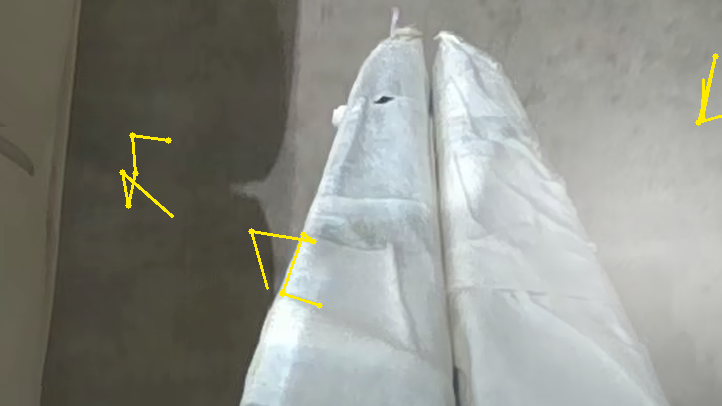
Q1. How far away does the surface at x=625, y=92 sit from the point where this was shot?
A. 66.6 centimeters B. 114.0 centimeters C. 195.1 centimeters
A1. A

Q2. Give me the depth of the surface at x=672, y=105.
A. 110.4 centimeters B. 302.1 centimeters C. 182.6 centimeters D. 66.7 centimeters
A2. D

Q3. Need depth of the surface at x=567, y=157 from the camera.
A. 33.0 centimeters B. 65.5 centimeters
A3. B

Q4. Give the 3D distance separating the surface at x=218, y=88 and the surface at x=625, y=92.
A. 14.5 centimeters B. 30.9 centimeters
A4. B

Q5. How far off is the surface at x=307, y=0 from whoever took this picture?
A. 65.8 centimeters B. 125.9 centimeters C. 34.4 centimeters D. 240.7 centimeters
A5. A

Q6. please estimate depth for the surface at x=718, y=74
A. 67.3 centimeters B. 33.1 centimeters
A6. A

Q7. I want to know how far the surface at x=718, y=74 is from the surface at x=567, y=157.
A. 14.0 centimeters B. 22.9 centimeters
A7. A

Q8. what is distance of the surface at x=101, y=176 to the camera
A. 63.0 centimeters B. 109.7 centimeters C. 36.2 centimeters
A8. A

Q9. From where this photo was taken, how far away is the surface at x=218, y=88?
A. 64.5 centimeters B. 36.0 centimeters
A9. A

